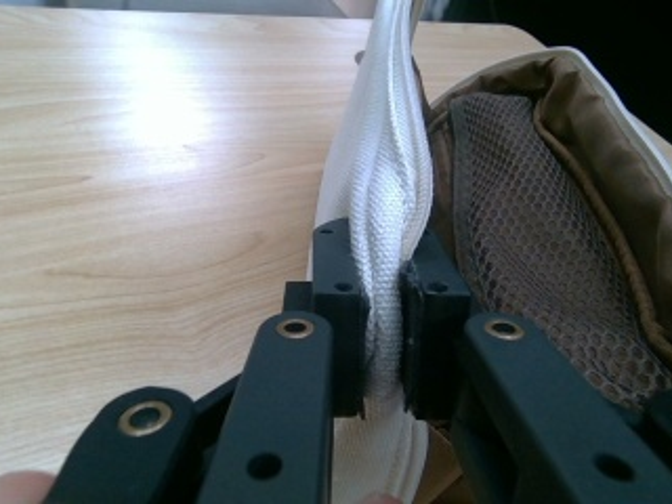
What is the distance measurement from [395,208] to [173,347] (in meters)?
0.131

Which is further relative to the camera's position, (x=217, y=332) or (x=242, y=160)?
(x=242, y=160)

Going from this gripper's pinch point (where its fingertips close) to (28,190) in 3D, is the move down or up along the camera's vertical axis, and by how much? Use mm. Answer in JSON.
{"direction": "up", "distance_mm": 32}

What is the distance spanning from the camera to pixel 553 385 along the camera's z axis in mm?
62

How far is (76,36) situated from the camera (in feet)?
1.018

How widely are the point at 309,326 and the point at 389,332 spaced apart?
2.2 cm

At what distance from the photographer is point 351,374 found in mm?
84

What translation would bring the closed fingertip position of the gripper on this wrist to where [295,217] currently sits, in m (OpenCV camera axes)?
(-0.030, -0.021, 0.139)

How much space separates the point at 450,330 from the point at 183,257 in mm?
164

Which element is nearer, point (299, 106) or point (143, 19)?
point (299, 106)

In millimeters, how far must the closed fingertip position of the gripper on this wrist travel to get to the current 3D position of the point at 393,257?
20

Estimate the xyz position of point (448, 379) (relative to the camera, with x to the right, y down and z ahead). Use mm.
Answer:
(20, 23, 84)

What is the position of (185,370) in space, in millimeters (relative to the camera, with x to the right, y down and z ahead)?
(-60, 47, 181)

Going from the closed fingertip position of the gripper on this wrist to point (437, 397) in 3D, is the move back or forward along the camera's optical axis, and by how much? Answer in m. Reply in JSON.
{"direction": "back", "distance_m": 0.027}

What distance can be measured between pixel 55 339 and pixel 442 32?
1.487 feet

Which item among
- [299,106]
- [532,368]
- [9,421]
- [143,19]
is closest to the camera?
[532,368]

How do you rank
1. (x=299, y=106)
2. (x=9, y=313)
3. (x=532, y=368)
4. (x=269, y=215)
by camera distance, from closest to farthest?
(x=532, y=368) < (x=9, y=313) < (x=269, y=215) < (x=299, y=106)

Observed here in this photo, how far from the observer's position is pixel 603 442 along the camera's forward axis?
52mm

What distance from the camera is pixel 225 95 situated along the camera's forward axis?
30.9 cm

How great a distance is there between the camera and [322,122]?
0.317 meters

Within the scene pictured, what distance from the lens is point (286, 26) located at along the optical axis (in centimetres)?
39.9

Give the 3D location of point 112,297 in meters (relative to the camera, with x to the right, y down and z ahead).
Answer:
(-0.096, 0.019, 0.193)

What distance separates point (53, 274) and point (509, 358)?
0.634 ft

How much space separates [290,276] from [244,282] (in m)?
0.023

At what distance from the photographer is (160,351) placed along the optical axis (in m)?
0.183

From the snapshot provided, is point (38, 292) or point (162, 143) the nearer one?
point (38, 292)

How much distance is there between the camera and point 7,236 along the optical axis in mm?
199
